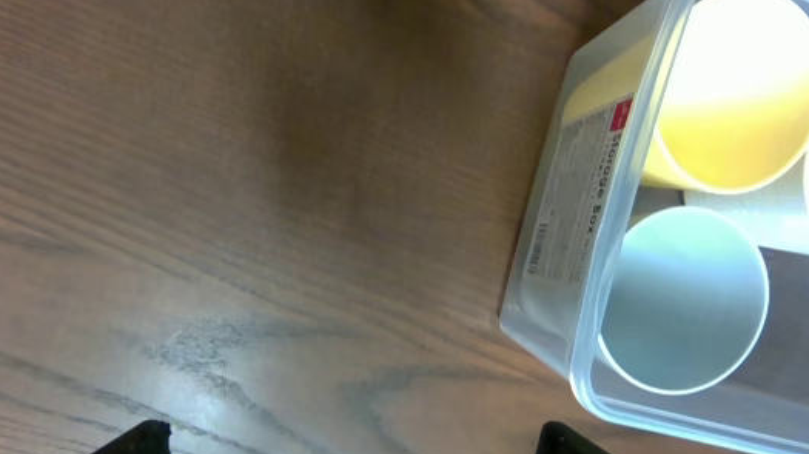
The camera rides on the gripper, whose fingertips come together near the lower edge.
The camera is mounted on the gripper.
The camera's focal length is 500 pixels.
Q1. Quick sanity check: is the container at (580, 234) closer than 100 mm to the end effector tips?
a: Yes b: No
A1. b: No

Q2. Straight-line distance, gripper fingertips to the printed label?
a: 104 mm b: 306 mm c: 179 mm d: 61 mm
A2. c: 179 mm

